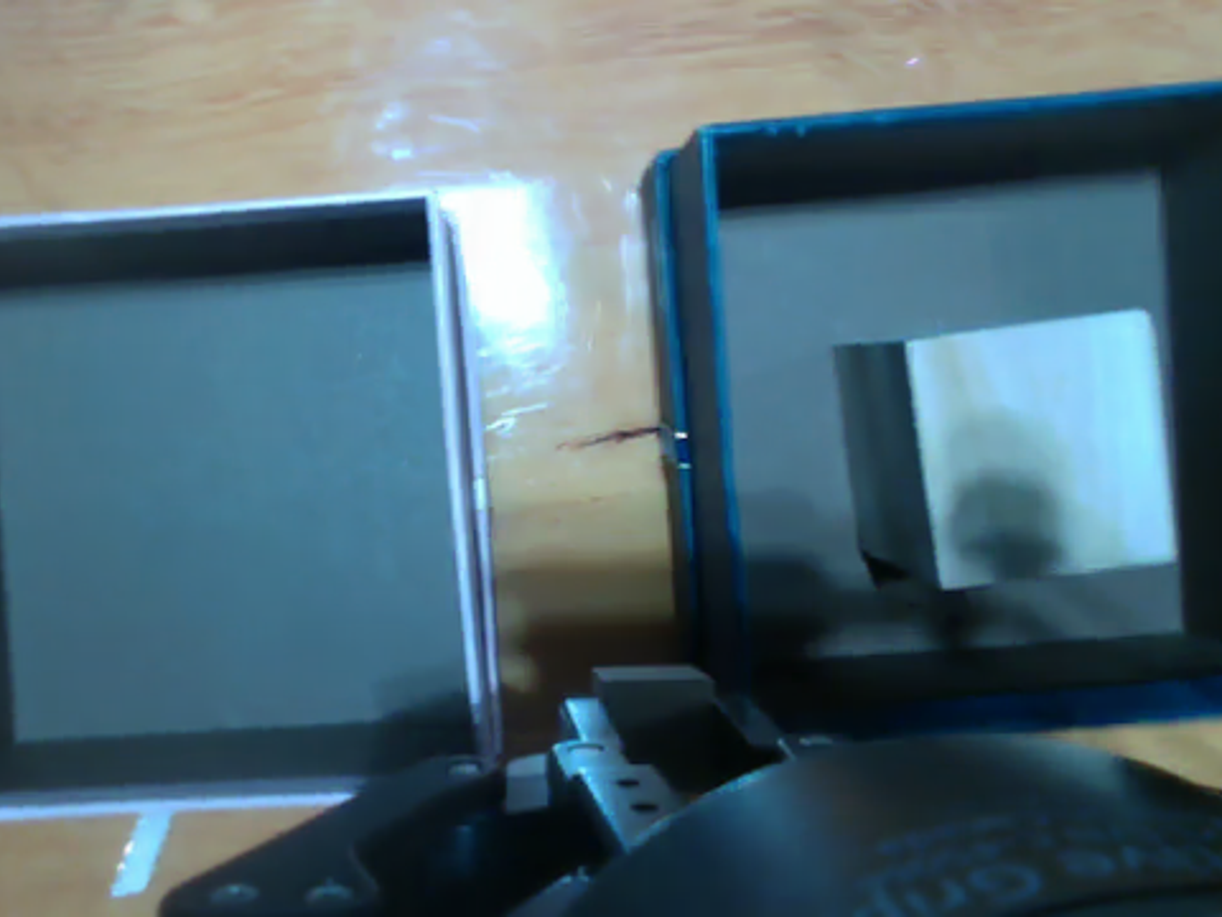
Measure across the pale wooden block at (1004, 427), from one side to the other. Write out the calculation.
True size ≈ 6.0 cm
Opposite edges: (993, 330), (1023, 578)
Apparent size = √((1023 − 993)² + (578 − 330)²) = 250 px
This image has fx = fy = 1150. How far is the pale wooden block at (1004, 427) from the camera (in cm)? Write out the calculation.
Distance from the camera = focal length × true size / apparent size = 1150 × 6.0 / 250 = 27.6 cm
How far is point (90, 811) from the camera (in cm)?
27.6
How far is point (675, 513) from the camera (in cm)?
34.9
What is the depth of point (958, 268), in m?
0.336
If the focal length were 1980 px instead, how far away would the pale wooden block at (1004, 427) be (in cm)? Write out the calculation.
Distance from the camera = focal length × true size / apparent size = 1980 × 6.0 / 250 = 47.5 cm
